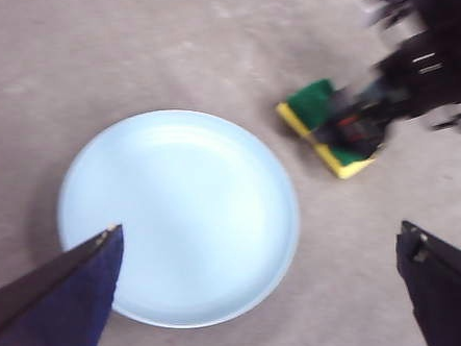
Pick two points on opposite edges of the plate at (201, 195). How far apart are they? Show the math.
Physical size ~ 20.2 cm
Edges: (107, 128), (255, 304)
Apparent size = sqrt((255 - 107)**2 + (304 - 128)**2) = 230 px
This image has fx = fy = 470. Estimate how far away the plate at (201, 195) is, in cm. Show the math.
Distance = focal length * physical size / apparent size = 470 * 20.2 / 230 = 41.3 cm
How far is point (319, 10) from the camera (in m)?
0.638
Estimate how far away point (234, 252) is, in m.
0.420
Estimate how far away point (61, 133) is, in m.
0.444
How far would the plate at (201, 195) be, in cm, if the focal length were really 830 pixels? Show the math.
Distance = focal length * physical size / apparent size = 830 * 20.2 / 230 = 72.9 cm
